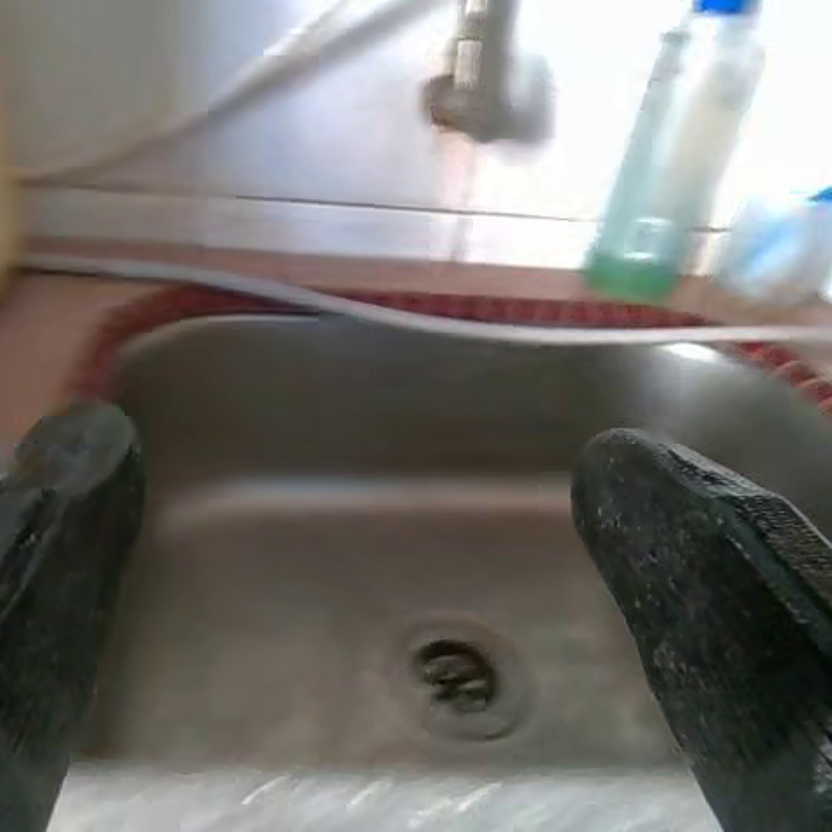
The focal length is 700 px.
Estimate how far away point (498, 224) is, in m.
0.513
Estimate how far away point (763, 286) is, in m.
0.485
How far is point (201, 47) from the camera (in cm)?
42.9
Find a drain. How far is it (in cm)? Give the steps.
Pixel: (460, 683)
Opposite edges: (397, 658), (527, 702)
Size in pixels = sqrt((527 - 397)**2 + (702 - 658)**2) = 137 px
Actual size ~ 7.8 cm
Depth = focal length * actual size / size in pixels = 700 * 7.8 / 137 = 39.9 cm
